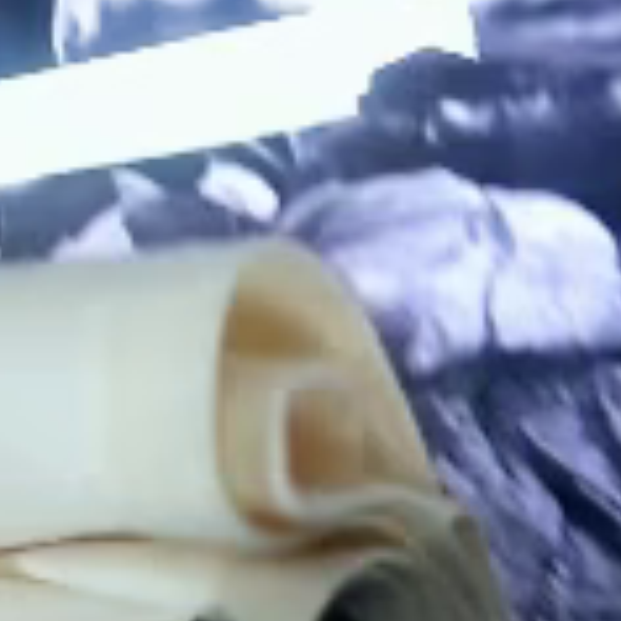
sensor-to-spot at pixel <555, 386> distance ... 168 mm
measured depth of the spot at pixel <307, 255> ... 173 mm
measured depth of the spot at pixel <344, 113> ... 162 mm
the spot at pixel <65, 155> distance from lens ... 180 mm
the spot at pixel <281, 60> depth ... 162 mm
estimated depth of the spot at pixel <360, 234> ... 169 mm
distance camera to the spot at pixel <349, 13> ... 157 mm
